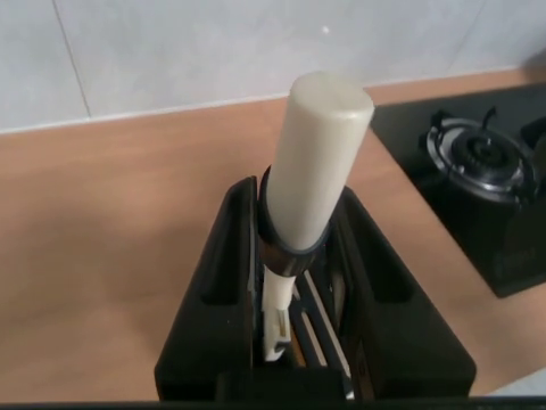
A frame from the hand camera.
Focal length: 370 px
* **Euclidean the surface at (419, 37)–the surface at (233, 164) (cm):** 47
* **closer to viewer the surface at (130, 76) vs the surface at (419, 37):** surface at (130, 76)
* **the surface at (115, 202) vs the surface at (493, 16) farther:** surface at (493, 16)
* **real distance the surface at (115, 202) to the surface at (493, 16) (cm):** 80
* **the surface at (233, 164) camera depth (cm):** 58
